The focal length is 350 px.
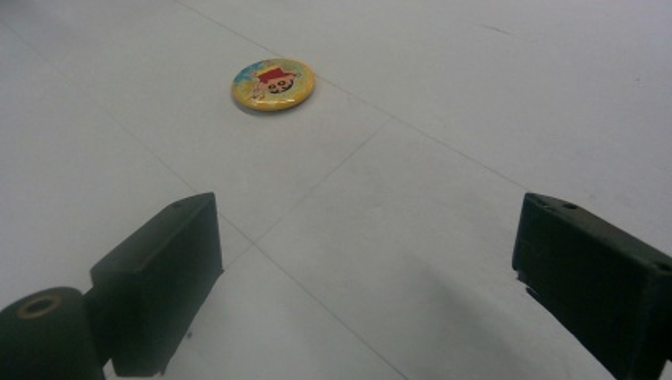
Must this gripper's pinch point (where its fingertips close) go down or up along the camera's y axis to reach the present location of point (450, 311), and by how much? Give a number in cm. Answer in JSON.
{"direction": "down", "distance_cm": 3.6}

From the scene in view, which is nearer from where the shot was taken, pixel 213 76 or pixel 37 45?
pixel 213 76

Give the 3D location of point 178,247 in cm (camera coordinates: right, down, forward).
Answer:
(-3.3, 1.2, 7.2)

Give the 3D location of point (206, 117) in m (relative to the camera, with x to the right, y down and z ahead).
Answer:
(-0.065, -0.036, 0.175)

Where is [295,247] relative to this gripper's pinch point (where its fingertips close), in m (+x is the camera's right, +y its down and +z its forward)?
(-0.024, 0.016, 0.021)

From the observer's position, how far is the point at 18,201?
146 mm

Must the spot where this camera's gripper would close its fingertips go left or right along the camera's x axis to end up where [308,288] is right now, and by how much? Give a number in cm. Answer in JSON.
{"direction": "left", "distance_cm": 1.9}

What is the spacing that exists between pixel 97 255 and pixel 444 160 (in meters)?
0.149

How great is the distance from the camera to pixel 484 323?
11.6 cm

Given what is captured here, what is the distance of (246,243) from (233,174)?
3.5cm

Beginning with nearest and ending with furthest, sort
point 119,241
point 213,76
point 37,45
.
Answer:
point 119,241
point 213,76
point 37,45

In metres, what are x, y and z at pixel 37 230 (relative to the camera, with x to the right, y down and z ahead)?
(-0.120, 0.017, 0.138)

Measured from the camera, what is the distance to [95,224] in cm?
14.0

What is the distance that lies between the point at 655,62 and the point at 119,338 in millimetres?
282

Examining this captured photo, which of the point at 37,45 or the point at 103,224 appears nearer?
the point at 103,224

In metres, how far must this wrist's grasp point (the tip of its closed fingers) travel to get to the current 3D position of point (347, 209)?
0.031

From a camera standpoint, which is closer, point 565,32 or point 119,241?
point 119,241

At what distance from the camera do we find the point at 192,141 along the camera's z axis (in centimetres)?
16.6

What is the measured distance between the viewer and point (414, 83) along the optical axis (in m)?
0.190

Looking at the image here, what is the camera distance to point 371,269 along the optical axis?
128mm

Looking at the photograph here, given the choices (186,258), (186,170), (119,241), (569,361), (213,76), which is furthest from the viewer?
(213,76)

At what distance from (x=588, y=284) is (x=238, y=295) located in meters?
0.103

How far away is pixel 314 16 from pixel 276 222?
160 millimetres

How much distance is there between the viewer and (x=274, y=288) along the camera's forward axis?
12.4 centimetres

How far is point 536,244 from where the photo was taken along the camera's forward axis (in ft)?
0.275

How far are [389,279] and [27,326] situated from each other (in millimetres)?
100

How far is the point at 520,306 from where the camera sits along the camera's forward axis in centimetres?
11.9
